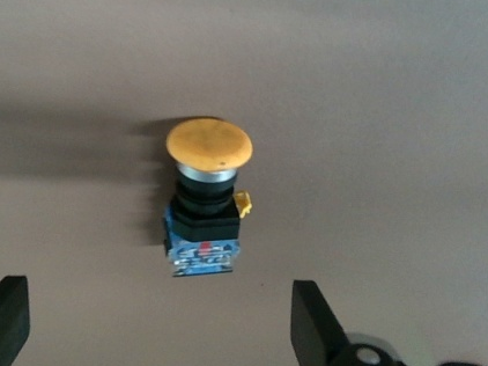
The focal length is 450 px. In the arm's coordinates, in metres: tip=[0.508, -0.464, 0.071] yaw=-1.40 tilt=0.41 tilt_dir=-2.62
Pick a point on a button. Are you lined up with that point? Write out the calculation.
Button: at (205, 199)
Spot straight below the gripper: (144, 186)
Offset right in the picture ≈ 0.026 m
Offset up in the picture ≈ 0.008 m, after correcting for the viewing angle (in raw pixels, the point is below the landing spot)
Picture right, in the arm's axes = (cos(yaw), sin(yaw)) = (cos(-1.40), sin(-1.40)) = (0.170, -0.985)
Picture up, in the arm's axes = (-sin(yaw), cos(yaw)) = (0.985, 0.170)
Move = offset right · picture right + offset up · picture up = 0.026 · (0.170, -0.985) + 0.008 · (0.985, 0.170) = (0.012, -0.024) m
Target = tip + move = (0.508, -0.464) + (0.012, -0.024) = (0.520, -0.488) m
Length of the move = √(0.012² + (-0.024)²) = 0.027 m
Lined up (within 0.02 m)? 0.027 ≥ 0.02, so no
